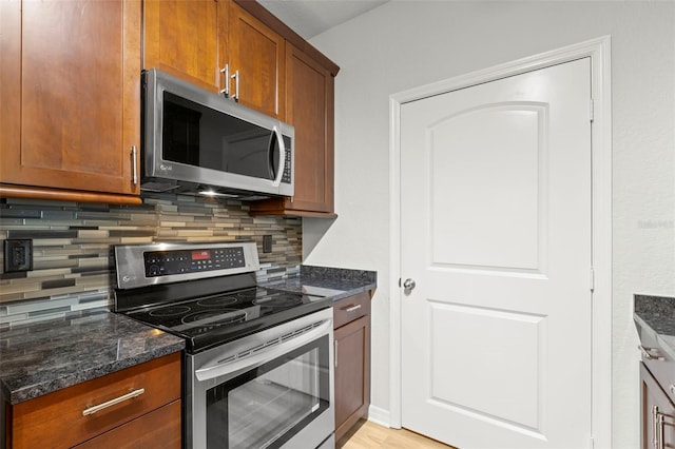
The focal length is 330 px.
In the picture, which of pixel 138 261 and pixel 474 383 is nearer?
pixel 138 261

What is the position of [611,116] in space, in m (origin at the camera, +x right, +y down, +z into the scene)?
(1.22, -0.48, 1.46)

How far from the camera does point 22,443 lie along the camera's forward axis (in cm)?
74

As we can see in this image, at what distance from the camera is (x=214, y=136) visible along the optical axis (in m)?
1.44

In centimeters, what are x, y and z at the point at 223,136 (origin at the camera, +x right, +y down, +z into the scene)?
(-51, -39, 147)

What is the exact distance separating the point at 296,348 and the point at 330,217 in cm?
104

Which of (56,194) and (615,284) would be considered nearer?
(56,194)

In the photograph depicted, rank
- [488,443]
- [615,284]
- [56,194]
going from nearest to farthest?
[56,194], [615,284], [488,443]

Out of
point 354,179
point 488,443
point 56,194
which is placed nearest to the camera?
point 56,194

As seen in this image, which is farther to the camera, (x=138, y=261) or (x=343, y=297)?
(x=343, y=297)

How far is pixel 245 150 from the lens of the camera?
5.19 ft

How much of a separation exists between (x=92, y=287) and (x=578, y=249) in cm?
215

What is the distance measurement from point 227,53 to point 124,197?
32.8 inches

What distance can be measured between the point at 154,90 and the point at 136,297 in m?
0.87

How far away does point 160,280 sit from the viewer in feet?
4.98

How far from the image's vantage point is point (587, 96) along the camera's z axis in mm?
1514

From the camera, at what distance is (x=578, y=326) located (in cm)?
154

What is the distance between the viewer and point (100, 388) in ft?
2.83

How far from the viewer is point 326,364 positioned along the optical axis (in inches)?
65.1

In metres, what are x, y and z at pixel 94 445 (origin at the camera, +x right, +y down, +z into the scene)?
(-0.63, 0.57, 0.85)

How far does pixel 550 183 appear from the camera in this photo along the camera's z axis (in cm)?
160

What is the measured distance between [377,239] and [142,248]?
1.32 m

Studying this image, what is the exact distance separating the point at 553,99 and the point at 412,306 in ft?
4.32
